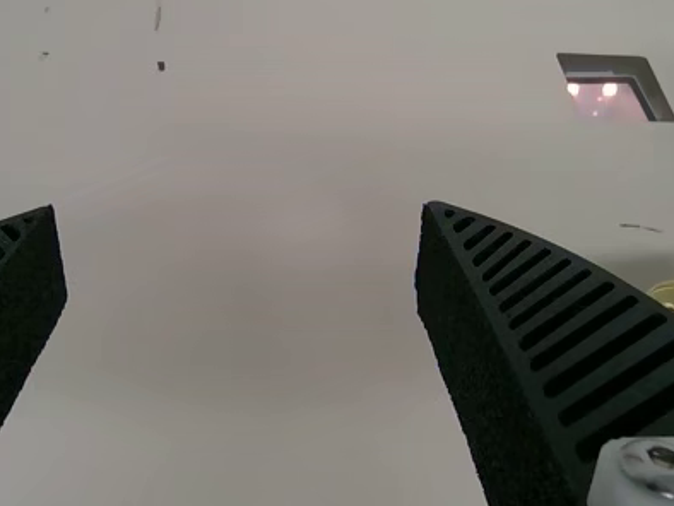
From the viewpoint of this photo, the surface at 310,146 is 33cm away.
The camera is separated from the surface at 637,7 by 45cm.
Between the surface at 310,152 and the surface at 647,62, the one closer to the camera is the surface at 310,152.
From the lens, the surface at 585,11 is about 43cm away.
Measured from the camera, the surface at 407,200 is 33cm away.
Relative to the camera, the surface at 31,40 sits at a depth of 32cm.
